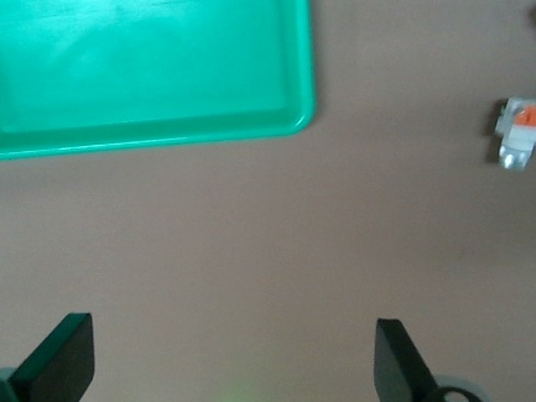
1. What is the up/down distance the TCP must travel in the tool frame to align with the green tray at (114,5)? Reply in plain English.
It's 18.2 cm up.
2. What's the z-distance of the green tray from the camera? Reply in plain English.
Around 43.3 cm.
3. left/right distance from the fingertips to the green tray
Reply in plain English.
Should be 12.7 cm to the left.
